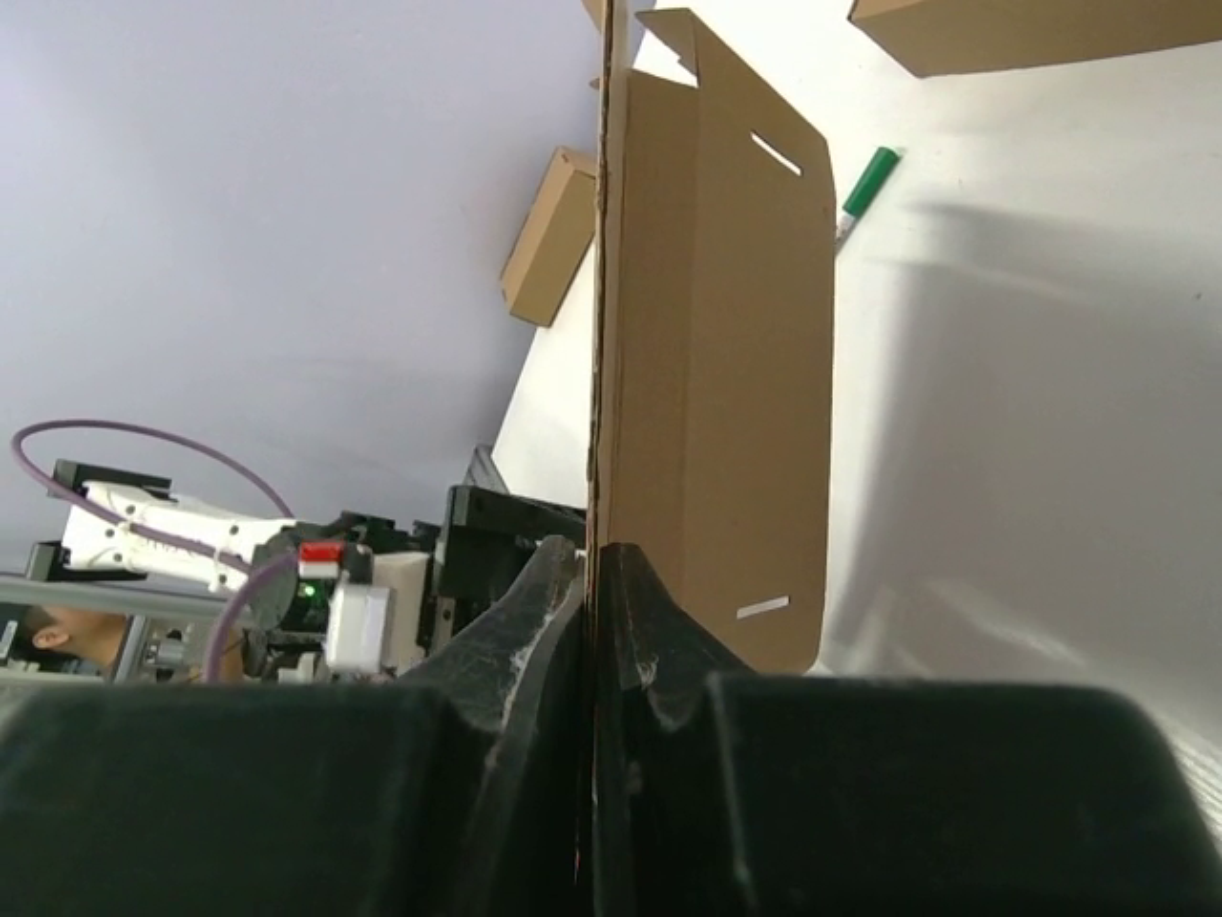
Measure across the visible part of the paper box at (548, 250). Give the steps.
Physical size ~ 19.4 cm
Edges: (520, 318), (589, 157)
Size in the image = sqrt((589 - 520)**2 + (318 - 157)**2) = 175 px
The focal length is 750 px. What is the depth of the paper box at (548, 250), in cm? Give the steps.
Depth = focal length * physical size / size in the image = 750 * 19.4 / 175 = 83.1 cm
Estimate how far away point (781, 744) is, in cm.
3.2
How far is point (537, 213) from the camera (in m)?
0.871
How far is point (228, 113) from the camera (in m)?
0.780
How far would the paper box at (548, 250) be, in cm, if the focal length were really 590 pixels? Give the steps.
Depth = focal length * physical size / size in the image = 590 * 19.4 / 175 = 65.4 cm
